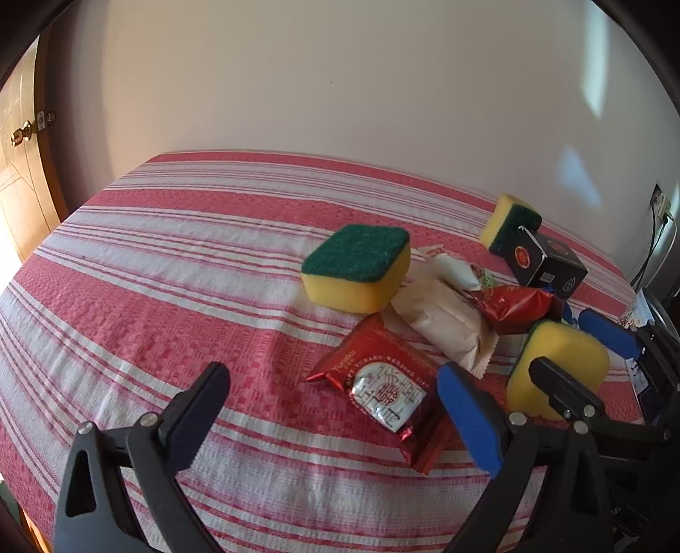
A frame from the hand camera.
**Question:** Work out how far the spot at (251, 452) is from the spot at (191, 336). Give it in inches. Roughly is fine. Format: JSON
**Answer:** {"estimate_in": 3}

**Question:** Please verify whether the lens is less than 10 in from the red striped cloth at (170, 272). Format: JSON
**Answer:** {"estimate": true}

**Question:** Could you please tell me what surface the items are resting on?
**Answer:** A red and white striped cloth.

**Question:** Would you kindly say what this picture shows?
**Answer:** It shows sponges, wrappers and a small dark box on a striped cloth, with robot gripper parts in the foreground.

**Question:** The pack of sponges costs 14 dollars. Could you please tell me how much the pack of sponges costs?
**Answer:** The pack of sponges costs 14 dollars.

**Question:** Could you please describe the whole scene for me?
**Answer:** Several yellow and green sponges, red and beige packets and a small black box sit on a red and white striped cloth. Dark gripper parts, some with blue pieces, reach in from the bottom and right. Behind them is a plain pale wall, with a wooden door at the left.

